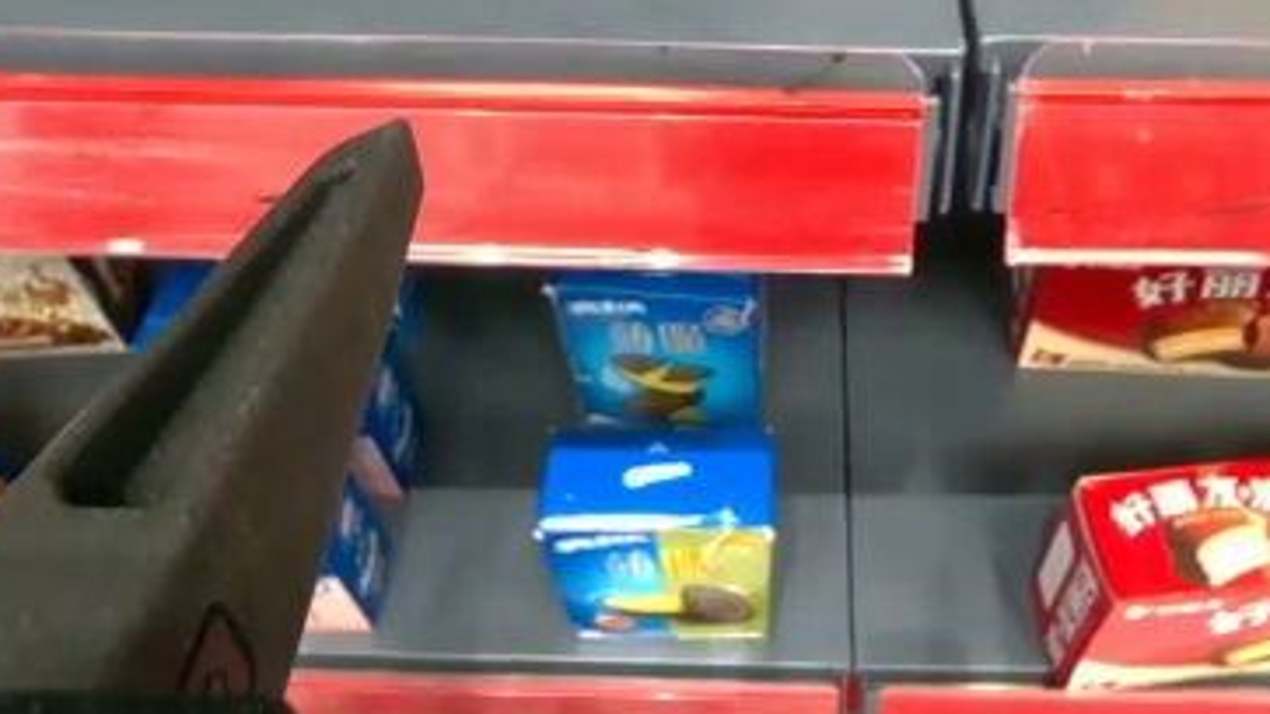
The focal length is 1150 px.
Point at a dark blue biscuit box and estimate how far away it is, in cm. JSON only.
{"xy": [662, 327], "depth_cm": 54.1}
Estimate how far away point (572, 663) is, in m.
0.53
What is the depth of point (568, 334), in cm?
54.3
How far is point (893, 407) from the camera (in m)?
0.61
